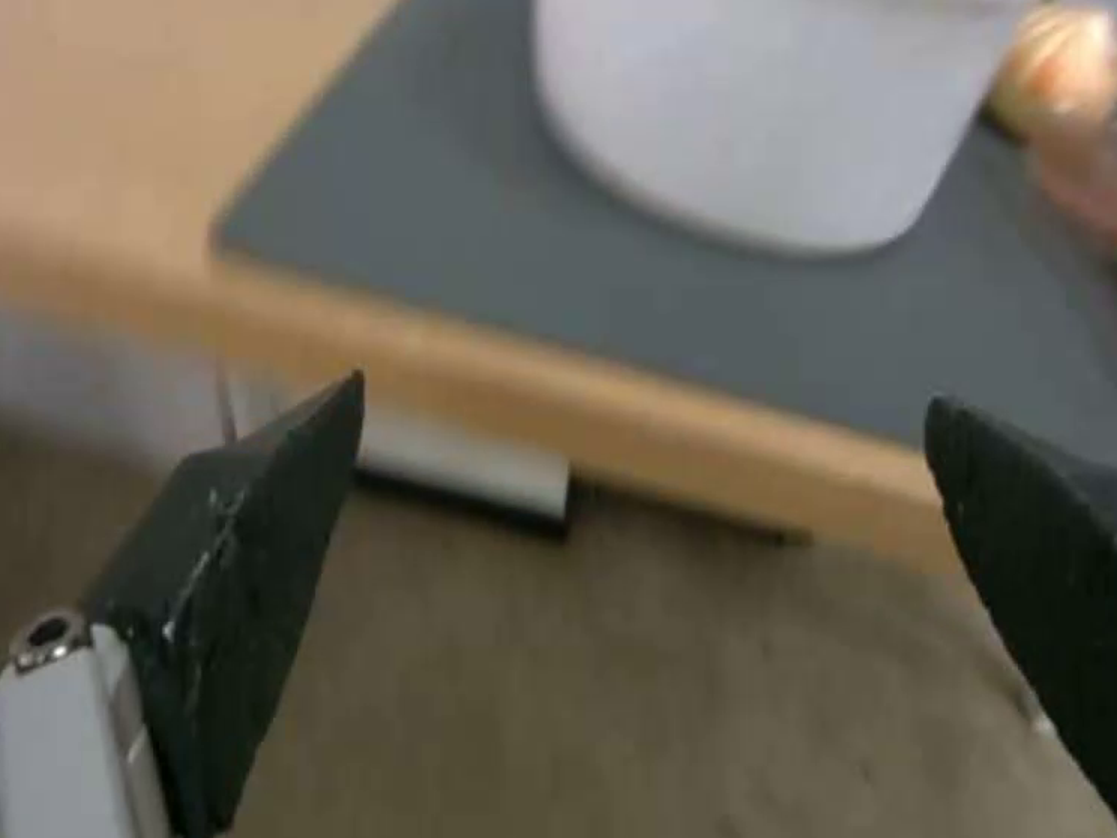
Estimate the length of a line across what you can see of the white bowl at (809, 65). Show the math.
Actual span: about 18.9 cm
Edges: (535, 65), (997, 65)
Apparent span = 997 - 535 = 462 px
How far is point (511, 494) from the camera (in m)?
1.228
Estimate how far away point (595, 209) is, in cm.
30.5
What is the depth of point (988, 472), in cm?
10.7
